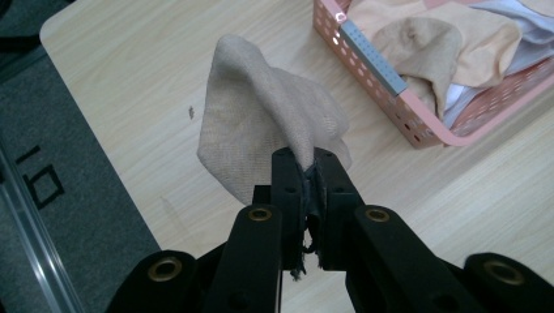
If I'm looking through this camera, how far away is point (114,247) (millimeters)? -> Around 928 millimeters
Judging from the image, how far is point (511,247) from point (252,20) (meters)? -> Around 0.381 meters
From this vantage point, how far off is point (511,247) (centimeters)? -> Around 29.1 centimeters
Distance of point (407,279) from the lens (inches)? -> Around 2.1 inches
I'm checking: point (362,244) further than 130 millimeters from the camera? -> No
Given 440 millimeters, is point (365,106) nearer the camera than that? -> Yes
